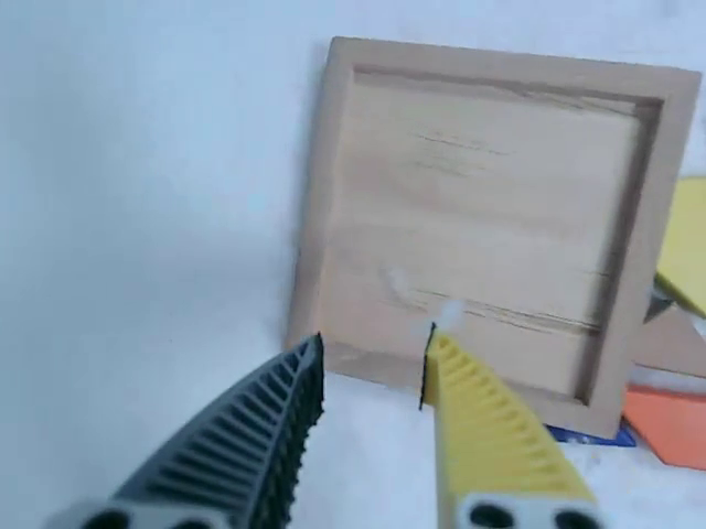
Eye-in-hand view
- camera to point 355,500 longer than camera to point 631,161? Yes or no?
- yes
- How far off is point 367,83 from whoever took this picture? Measure in centimeters.
- approx. 18.9 centimetres
- Need to know the nearer one: point 472,392 or point 620,484.
- point 472,392
